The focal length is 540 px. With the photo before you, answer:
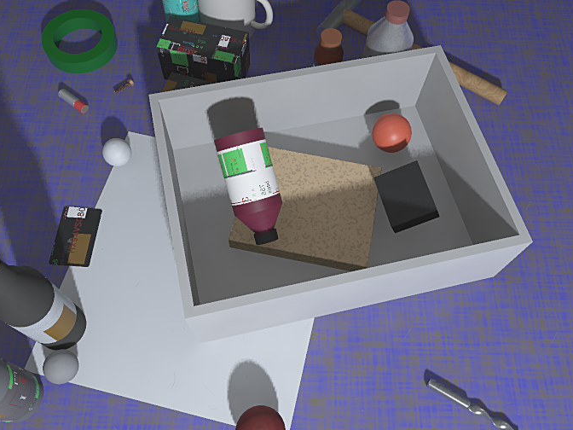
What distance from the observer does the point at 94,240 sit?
0.737m

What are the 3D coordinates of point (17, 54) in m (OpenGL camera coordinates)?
(-0.433, 0.259, -0.874)

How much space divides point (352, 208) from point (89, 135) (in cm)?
40.5

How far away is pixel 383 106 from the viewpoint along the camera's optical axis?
0.830 m

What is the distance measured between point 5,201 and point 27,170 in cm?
5.5

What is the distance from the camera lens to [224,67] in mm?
801

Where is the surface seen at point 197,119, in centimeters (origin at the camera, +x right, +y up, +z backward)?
(-12.3, 13.1, -75.1)

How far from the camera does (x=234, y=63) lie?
31.01 inches

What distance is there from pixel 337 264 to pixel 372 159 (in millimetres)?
183

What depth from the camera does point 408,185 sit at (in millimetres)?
710

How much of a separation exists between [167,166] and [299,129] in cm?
24.6

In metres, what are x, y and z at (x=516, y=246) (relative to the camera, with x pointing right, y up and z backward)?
(0.264, -0.037, -0.628)

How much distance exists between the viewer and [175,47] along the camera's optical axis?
79.7 cm

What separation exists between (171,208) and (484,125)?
1.651ft

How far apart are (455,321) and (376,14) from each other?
1.765 feet

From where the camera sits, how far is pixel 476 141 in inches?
26.92

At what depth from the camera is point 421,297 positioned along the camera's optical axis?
0.718 meters

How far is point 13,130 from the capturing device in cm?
81.1
